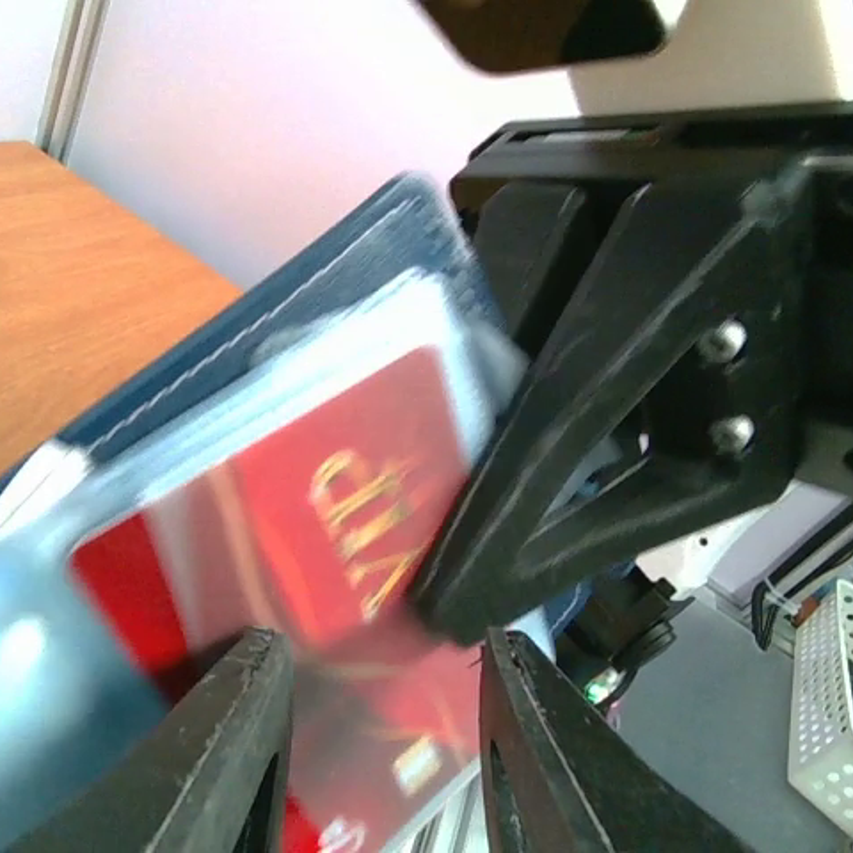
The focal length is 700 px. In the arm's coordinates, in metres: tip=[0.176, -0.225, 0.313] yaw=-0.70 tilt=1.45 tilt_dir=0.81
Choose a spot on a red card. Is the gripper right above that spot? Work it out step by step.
Red card: at (297, 534)
Where the gripper would land: (352, 706)
Error right in the image: about -0.019 m
Error up in the image: about 0.007 m
Image right, in the arm's axes = (cos(yaw), sin(yaw)) = (cos(-0.70), sin(-0.70)) = (0.765, -0.644)
Image up, in the arm's axes = (-sin(yaw), cos(yaw)) = (0.644, 0.765)
Move = error right * image right + error up * image up = -0.019 * (0.765, -0.644) + 0.007 * (0.644, 0.765) = (-0.010, 0.018) m
New position = tip + move = (0.176, -0.225) + (-0.010, 0.018) = (0.166, -0.207) m
Distance to move = sqrt((-0.010)^2 + 0.018^2) = 0.021 m
Lined up (within 0.02 m)? 0.021 >= 0.02, so no
